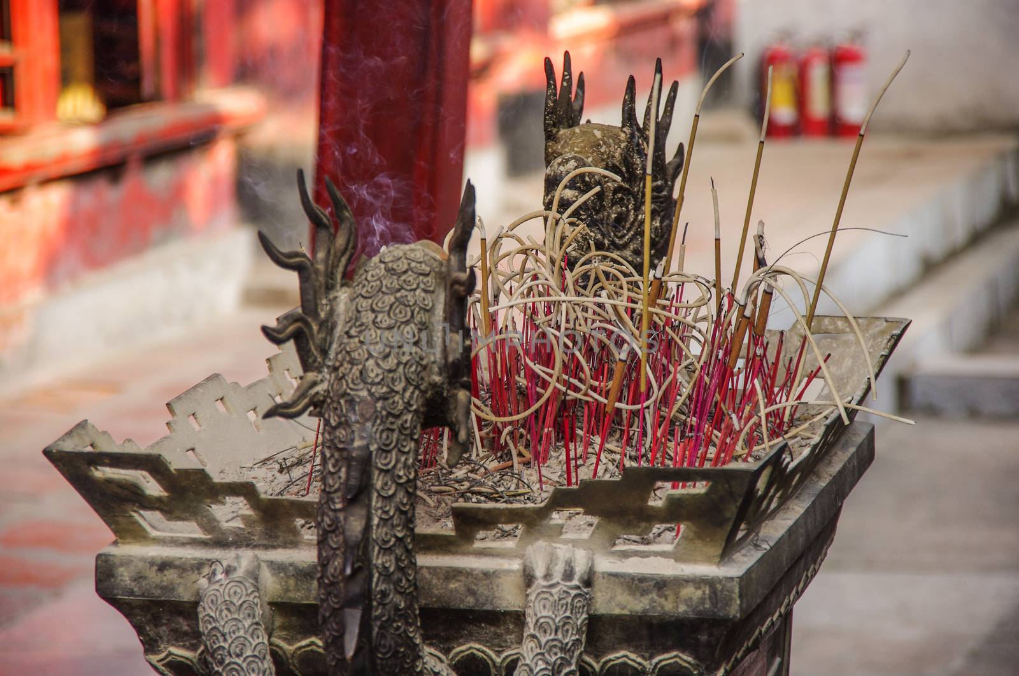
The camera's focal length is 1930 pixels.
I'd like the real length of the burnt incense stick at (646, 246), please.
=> around 0.34 m
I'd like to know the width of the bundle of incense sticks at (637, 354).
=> My estimate is 0.44 m.
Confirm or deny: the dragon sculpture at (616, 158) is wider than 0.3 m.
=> no
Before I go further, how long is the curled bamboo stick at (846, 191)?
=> Around 0.33 m, longest side.
